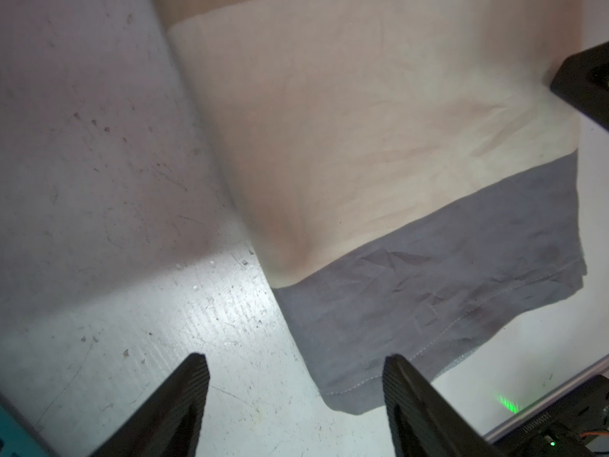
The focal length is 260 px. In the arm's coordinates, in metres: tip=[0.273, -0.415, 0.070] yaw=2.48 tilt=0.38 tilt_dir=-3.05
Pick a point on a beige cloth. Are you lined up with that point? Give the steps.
Beige cloth: at (373, 107)
Spot straight below the gripper: (267, 299)
Gap right in the image ≈ 0.047 m
Gap up in the image ≈ 0.093 m
Image right, in the arm's axes = (cos(yaw), sin(yaw)) = (cos(2.48), sin(2.48)) = (-0.789, 0.614)
Image up, in the arm's axes = (-sin(yaw), cos(yaw)) = (-0.614, -0.789)
Move = gap right * image right + gap up * image up = 0.047 * (-0.789, 0.614) + 0.093 * (-0.614, -0.789) = (-0.094, -0.045) m
Goal = tip + move = (0.273, -0.415) + (-0.094, -0.045) = (0.179, -0.460) m
Length of the move = sqrt((-0.094)^2 + (-0.045)^2) = 0.104 m
Lined up (within 0.02 m)? 0.104 >= 0.02, so no
